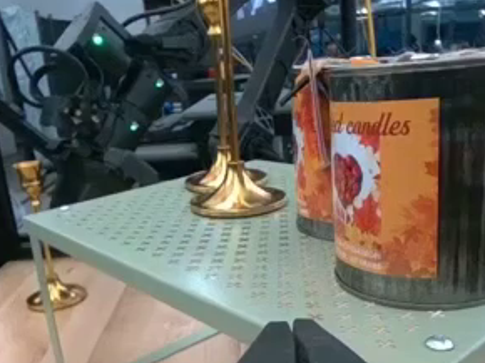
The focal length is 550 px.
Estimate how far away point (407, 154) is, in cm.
17.0
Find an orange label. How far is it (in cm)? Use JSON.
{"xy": [387, 138], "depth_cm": 17.1}
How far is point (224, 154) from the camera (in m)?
0.38
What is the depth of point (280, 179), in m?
0.43
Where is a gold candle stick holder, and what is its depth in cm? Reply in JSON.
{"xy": [67, 295], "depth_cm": 62.9}
